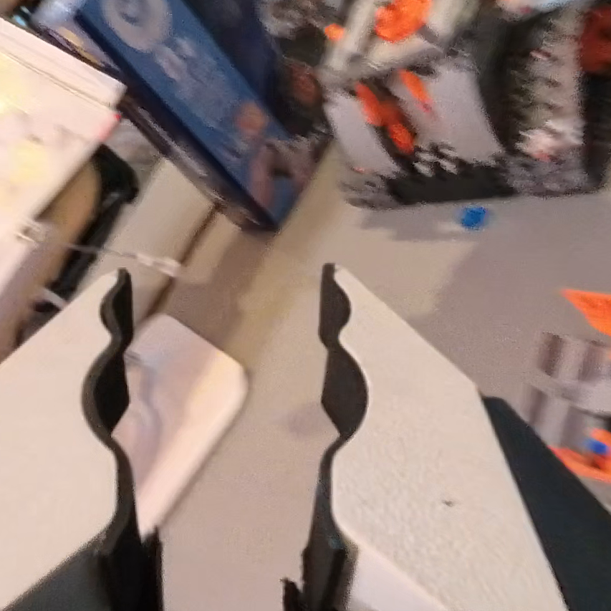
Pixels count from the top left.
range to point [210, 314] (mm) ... 485
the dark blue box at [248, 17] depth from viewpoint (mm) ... 430
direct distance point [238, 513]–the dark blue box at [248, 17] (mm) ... 349
